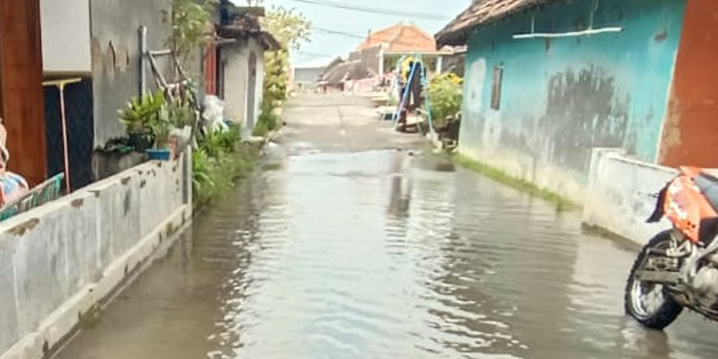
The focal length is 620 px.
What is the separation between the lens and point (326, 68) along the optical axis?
59.6 m

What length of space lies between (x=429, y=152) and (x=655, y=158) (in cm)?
808

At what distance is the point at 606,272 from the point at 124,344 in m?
4.29

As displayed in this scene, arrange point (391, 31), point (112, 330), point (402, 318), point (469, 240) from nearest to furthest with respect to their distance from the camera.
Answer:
1. point (112, 330)
2. point (402, 318)
3. point (469, 240)
4. point (391, 31)

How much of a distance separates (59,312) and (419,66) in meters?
19.9

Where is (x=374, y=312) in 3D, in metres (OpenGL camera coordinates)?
(0.04, -0.97, -4.74)

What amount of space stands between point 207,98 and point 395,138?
25.4 ft

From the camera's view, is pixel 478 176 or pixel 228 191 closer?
pixel 228 191

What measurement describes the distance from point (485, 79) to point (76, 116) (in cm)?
909

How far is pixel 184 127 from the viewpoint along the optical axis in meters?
7.27

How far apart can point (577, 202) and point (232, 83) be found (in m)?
10.5

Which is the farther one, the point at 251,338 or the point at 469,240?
the point at 469,240

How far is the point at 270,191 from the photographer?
9.24 m

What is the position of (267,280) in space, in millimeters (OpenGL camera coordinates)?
(-823, -855, -5236)

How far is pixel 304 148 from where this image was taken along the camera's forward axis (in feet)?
48.7

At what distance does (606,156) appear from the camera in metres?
7.51

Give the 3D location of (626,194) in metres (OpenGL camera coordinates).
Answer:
(2.49, -0.13, -7.10)

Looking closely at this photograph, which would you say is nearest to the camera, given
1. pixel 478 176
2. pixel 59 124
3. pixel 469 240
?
pixel 59 124

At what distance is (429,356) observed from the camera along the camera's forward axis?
410 cm

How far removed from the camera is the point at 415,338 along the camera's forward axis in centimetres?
437

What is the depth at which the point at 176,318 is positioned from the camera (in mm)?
4275

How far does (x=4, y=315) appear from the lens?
293 centimetres

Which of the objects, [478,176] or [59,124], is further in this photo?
[478,176]
